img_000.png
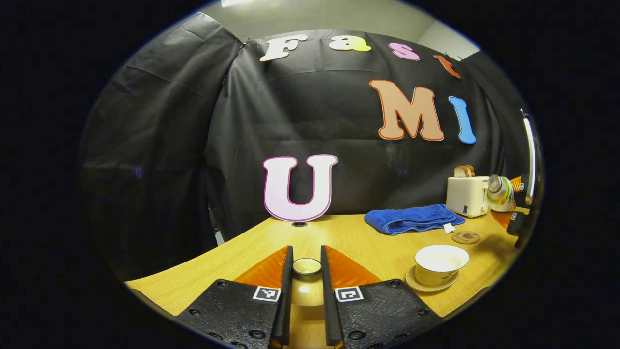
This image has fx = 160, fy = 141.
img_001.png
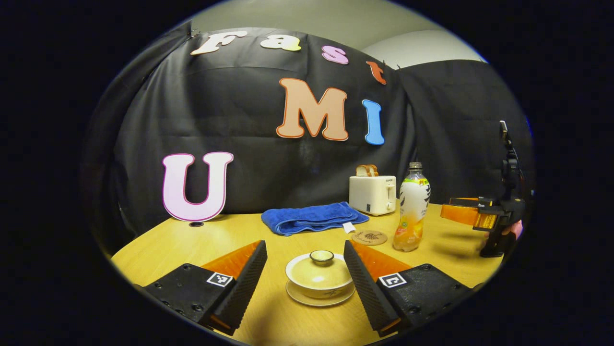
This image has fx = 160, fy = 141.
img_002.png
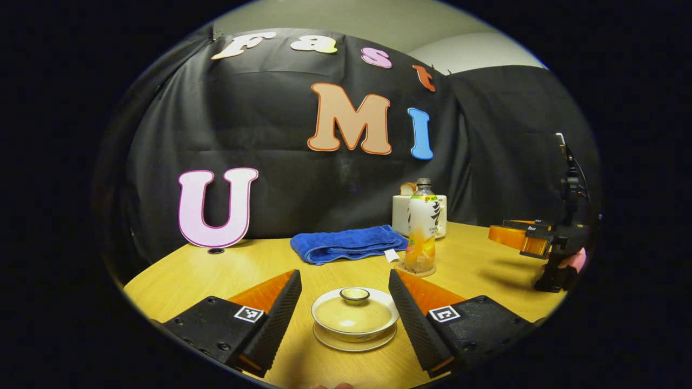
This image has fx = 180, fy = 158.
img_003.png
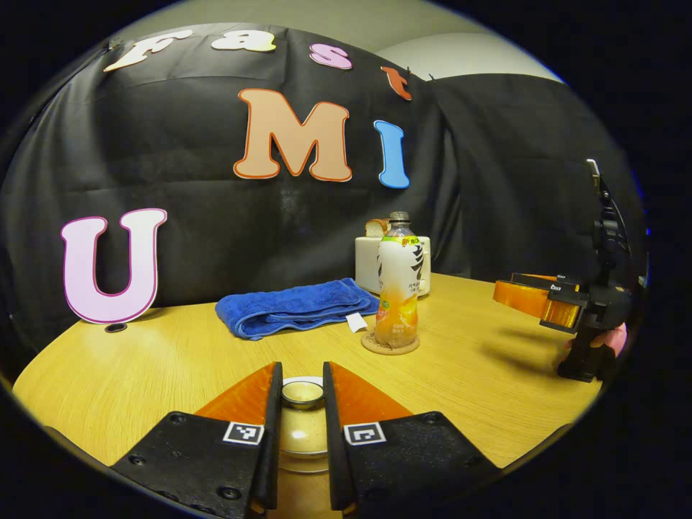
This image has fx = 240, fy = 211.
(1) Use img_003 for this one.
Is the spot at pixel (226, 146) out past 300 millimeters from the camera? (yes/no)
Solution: yes
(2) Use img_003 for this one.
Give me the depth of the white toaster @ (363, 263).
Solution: 671 millimeters
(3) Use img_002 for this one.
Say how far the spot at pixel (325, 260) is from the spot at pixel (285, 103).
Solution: 601 millimeters
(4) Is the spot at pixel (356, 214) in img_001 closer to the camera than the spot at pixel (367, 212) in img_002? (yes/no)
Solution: yes
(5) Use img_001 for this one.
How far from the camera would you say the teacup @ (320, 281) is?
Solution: 123 millimeters
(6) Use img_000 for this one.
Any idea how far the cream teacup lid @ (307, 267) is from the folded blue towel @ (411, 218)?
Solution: 441 millimeters
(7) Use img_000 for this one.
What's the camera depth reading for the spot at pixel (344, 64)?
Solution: 564 millimeters
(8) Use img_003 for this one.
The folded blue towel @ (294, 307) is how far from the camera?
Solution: 444 millimeters
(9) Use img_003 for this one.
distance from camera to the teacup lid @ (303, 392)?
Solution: 121 millimeters
